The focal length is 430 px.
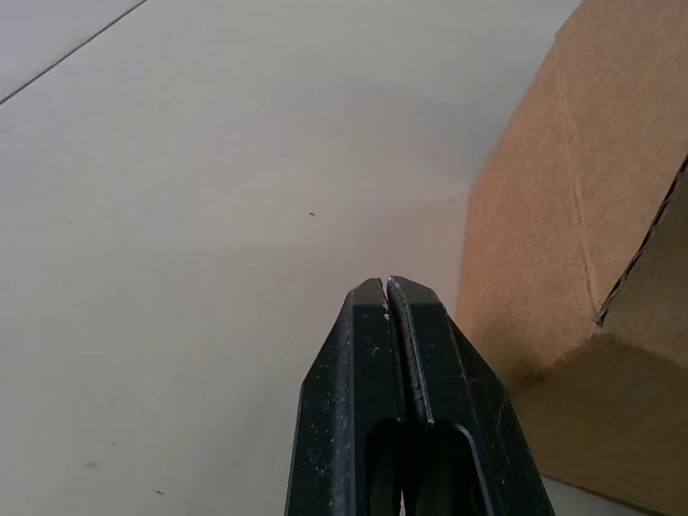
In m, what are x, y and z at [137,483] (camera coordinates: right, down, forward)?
(-0.043, 0.047, 0.087)

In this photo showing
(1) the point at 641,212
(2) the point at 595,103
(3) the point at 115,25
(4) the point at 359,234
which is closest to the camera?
(1) the point at 641,212

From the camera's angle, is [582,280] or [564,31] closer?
[582,280]

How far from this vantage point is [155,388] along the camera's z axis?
0.328 feet

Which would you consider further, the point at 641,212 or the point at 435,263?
the point at 435,263

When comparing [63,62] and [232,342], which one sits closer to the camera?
[232,342]

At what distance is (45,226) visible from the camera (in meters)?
0.12

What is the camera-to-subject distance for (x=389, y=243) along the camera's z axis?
134mm

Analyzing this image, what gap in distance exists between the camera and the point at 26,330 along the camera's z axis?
0.10 metres

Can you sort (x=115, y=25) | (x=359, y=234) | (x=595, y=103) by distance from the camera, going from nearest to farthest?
1. (x=595, y=103)
2. (x=359, y=234)
3. (x=115, y=25)

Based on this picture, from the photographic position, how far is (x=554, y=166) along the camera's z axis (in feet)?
0.30

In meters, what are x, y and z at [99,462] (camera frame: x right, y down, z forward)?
(-0.052, 0.044, 0.089)

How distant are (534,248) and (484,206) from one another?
46 millimetres

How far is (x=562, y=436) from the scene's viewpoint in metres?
0.08

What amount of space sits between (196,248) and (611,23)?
0.391 ft

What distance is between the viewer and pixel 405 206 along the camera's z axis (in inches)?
5.72

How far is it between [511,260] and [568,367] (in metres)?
0.04

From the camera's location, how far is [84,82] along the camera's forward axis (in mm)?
162

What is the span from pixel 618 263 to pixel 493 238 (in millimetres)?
53

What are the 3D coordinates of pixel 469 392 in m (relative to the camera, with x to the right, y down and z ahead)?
(0.018, 0.020, 0.062)

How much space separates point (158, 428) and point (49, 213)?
2.89 inches

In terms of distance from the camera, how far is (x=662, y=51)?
2.89 inches
